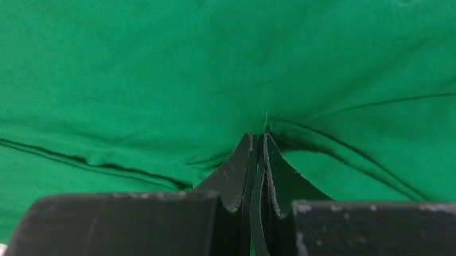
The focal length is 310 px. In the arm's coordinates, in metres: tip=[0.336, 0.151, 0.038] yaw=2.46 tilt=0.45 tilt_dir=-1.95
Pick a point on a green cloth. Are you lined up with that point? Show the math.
Green cloth: at (137, 79)
Where the gripper would land: (266, 107)
Offset right in the image: about -0.074 m
Offset up in the image: about 0.016 m
Image right, in the arm's axes = (cos(yaw), sin(yaw)) = (cos(2.46), sin(2.46)) = (-0.777, 0.630)
Image up, in the arm's axes = (-sin(yaw), cos(yaw)) = (-0.630, -0.777)
Move = offset right * image right + offset up * image up = -0.074 * (-0.777, 0.630) + 0.016 * (-0.630, -0.777) = (0.047, -0.059) m
Goal = tip + move = (0.336, 0.151) + (0.047, -0.059) = (0.383, 0.092) m
Distance to move = sqrt(0.047^2 + (-0.059)^2) = 0.075 m
Lined up (within 0.02 m)? 0.075 >= 0.02, so no
